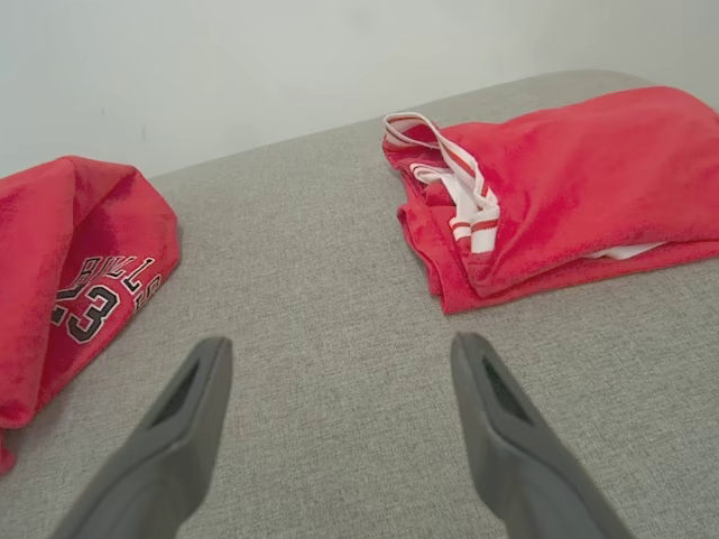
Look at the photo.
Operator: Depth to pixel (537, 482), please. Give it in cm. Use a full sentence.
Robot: Pixel (537, 482) appears at a camera distance of 7.3 cm.
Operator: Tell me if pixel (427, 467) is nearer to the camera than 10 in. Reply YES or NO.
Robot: YES
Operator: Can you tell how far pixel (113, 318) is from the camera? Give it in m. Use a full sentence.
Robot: Pixel (113, 318) has a depth from the camera of 0.284 m.
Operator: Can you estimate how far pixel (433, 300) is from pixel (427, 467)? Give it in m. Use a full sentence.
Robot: Between pixel (427, 467) and pixel (433, 300), the distance is 0.090 m.
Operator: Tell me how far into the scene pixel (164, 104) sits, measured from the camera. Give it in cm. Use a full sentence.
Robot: The distance between the lens and pixel (164, 104) is 65.2 cm.
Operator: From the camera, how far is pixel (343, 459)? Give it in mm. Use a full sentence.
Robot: The distance between the lens and pixel (343, 459) is 208 mm.
